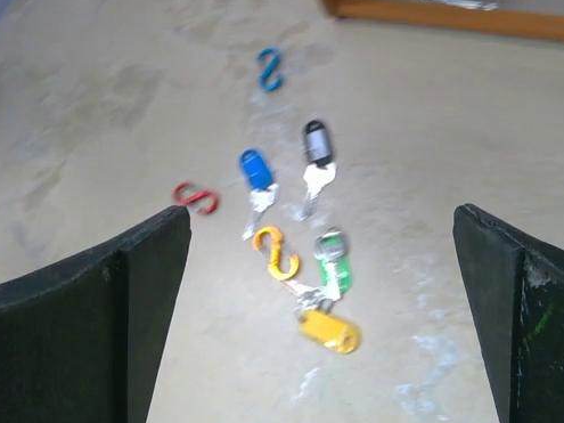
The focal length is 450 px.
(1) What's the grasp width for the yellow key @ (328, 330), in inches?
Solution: 0.9 inches
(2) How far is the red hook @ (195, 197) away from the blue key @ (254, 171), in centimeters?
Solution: 6.7 centimeters
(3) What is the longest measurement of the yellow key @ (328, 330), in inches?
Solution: 1.9 inches
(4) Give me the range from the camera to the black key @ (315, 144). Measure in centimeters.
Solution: 40.8 centimeters
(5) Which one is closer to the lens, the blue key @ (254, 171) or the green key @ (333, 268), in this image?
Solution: The green key
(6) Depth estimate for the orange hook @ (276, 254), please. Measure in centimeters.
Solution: 38.0 centimeters
